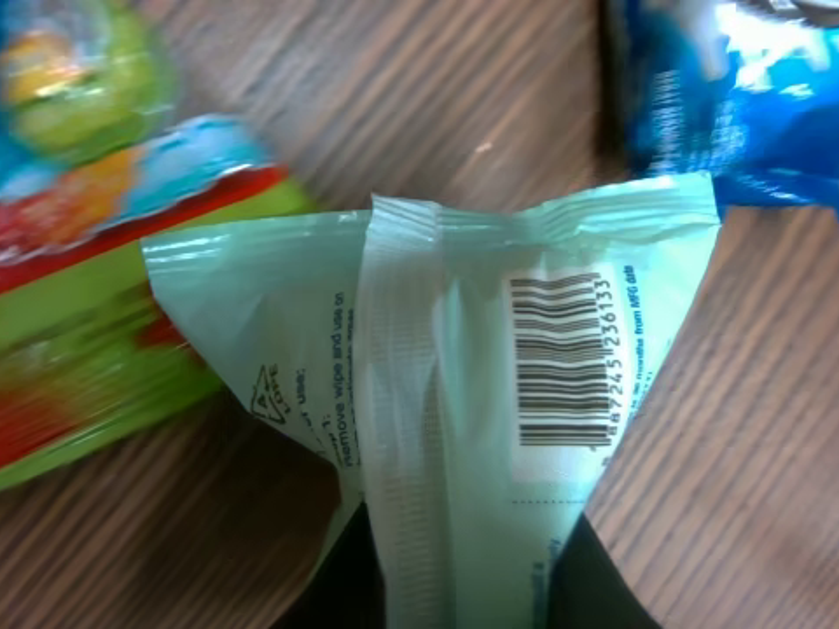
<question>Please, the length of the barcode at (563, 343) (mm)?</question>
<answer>Roughly 21mm.</answer>
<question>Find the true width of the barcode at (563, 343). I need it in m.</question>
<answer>Roughly 0.012m.</answer>
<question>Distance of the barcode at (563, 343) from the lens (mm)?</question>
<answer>Roughly 69mm.</answer>
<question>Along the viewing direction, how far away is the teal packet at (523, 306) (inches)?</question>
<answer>Roughly 2.8in.</answer>
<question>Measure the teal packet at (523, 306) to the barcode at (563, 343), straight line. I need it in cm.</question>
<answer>Roughly 0.7cm.</answer>
